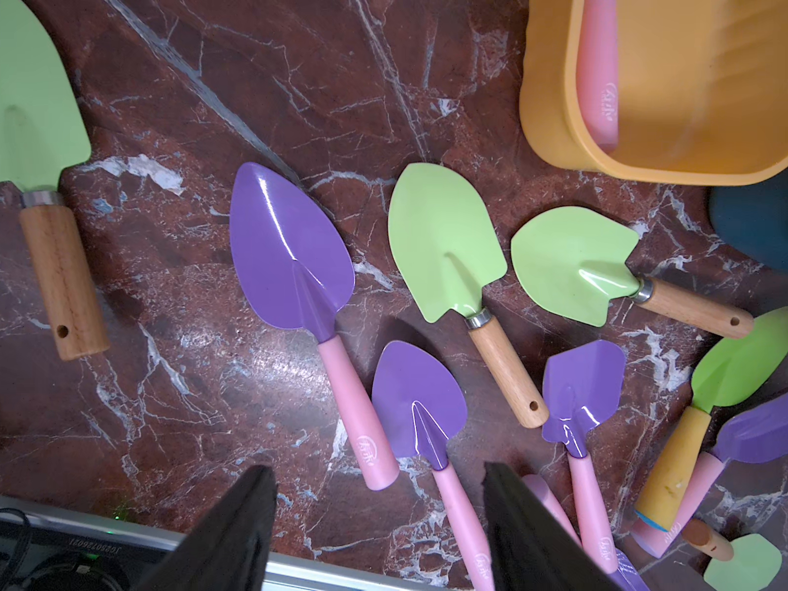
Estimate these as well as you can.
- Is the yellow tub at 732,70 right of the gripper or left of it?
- right
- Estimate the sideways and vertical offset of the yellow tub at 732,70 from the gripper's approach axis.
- right by 234mm and up by 113mm
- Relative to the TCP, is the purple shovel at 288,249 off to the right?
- nope
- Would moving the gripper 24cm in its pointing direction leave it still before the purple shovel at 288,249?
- nope
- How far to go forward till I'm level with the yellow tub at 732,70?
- 194mm
